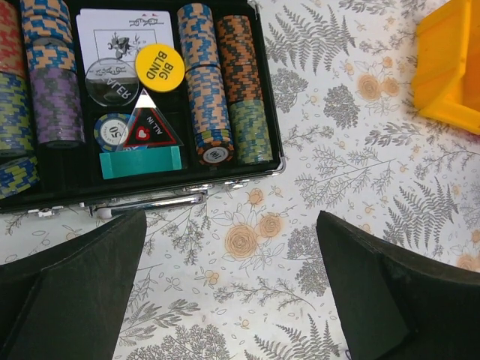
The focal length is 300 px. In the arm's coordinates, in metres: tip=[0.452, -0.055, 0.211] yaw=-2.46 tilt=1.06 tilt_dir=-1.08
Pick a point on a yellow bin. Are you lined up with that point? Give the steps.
Yellow bin: pixel (445, 84)
Spot straight below the gripper: (180, 223)
Offset right in the picture ≈ 0.334 m
Offset up in the picture ≈ 0.183 m
Picture right, in the arm's axes = (cos(yaw), sin(yaw)) = (cos(-2.46), sin(-2.46)) = (-0.777, -0.630)
Picture up, in the arm's axes = (-sin(yaw), cos(yaw)) = (0.630, -0.777)
Move = offset right × picture right + offset up × picture up = 0.334 × (-0.777, -0.630) + 0.183 × (0.630, -0.777) = (-0.144, -0.353) m
Target = tip + move = (0.452, -0.055) + (-0.144, -0.353) = (0.308, -0.408) m
Length of the move = √((-0.144)² + (-0.353)²) = 0.381 m
Lined up (within 0.02 m)? 0.381 ≥ 0.02, so no
